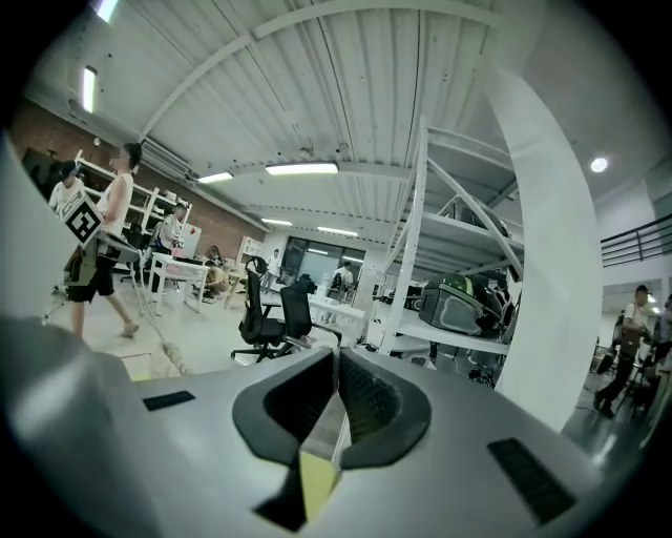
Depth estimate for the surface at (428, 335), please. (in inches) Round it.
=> 18 in.
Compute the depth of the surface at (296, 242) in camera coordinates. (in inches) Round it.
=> 195 in.
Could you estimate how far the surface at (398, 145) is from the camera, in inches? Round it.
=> 63 in.
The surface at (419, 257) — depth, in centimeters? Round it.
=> 111 cm.
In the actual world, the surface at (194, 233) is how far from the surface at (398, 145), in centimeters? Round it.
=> 483 cm.
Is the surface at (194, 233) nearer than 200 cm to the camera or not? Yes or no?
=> No.
